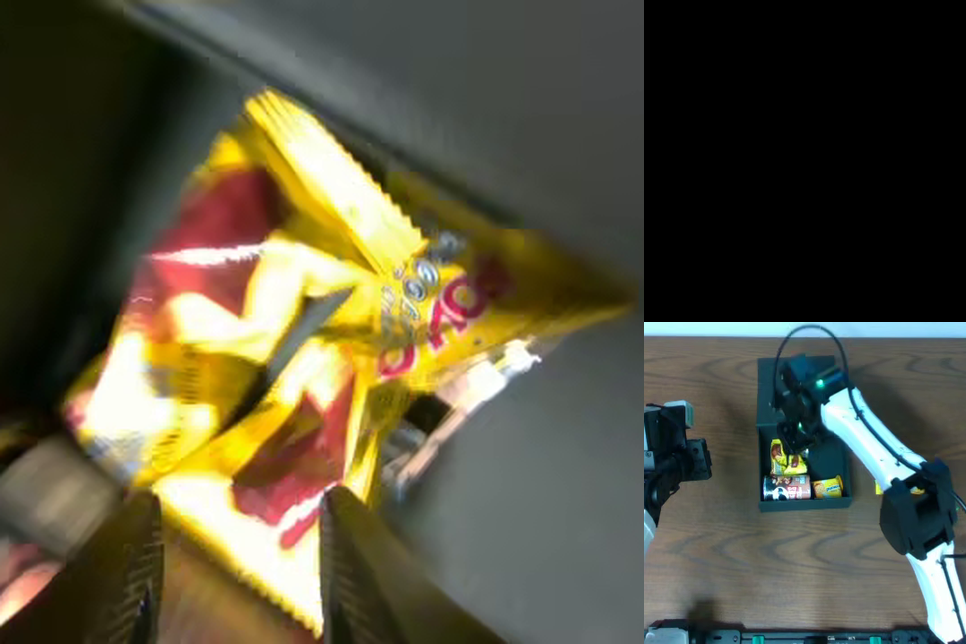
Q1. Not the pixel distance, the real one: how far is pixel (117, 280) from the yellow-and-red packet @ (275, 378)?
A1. Approx. 5.7 centimetres.

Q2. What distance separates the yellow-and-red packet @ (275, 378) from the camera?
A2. Approx. 13.9 centimetres.

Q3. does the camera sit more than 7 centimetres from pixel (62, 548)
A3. Yes.

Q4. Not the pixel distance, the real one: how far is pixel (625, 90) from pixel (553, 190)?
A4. Approx. 2.4 centimetres.

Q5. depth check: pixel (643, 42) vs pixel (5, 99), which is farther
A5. Pixel (643, 42).

